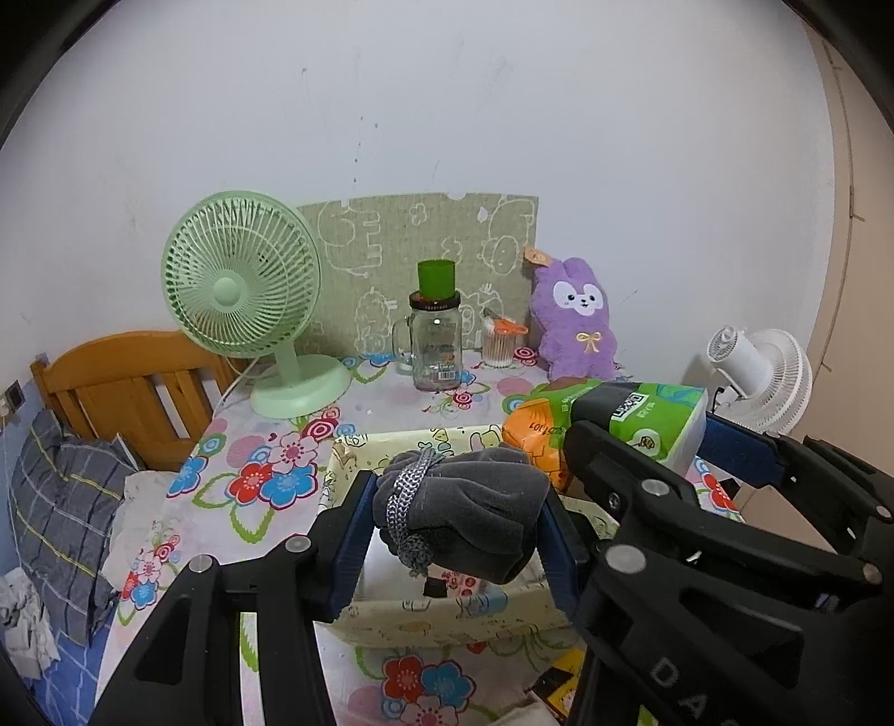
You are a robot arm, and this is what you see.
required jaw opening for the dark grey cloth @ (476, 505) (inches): 1.4
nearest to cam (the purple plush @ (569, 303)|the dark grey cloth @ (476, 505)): dark grey cloth
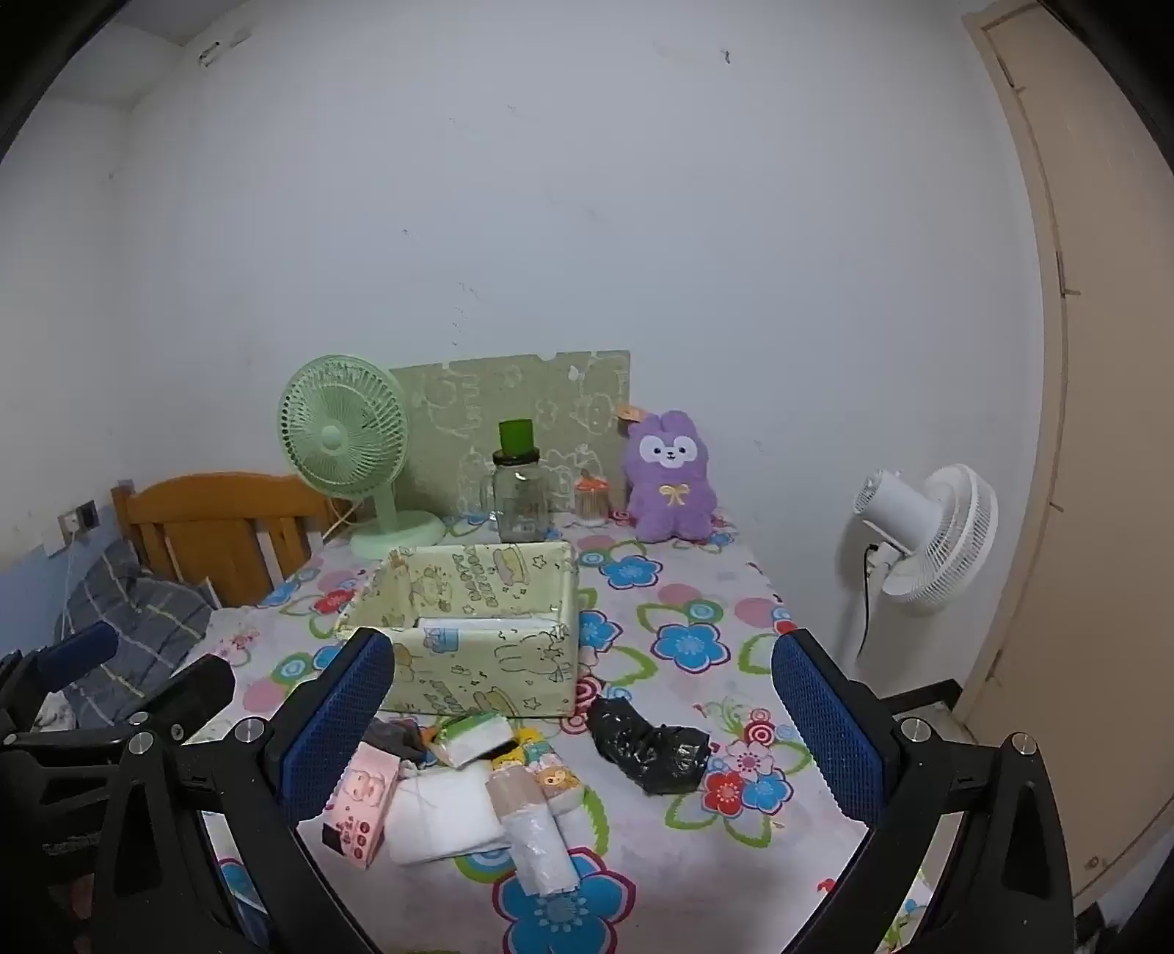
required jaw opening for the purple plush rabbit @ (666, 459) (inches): 4.7
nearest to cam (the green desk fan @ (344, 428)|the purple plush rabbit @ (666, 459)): green desk fan
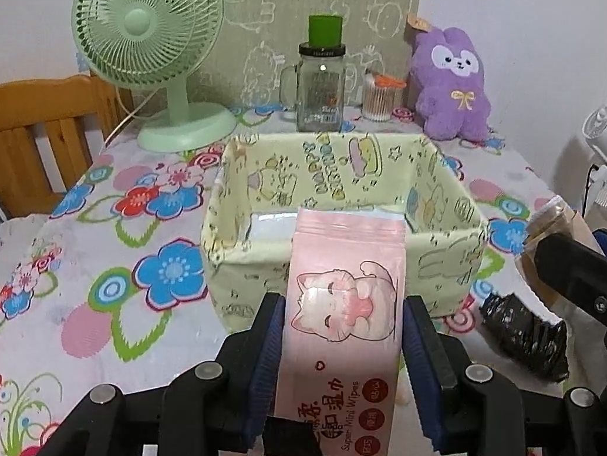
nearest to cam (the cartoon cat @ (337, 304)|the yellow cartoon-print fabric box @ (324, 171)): cartoon cat
